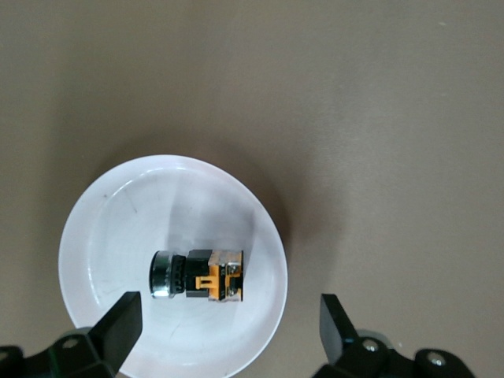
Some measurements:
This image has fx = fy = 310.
Given the orange switch and the small white plate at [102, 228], the closer one to the gripper is the orange switch.
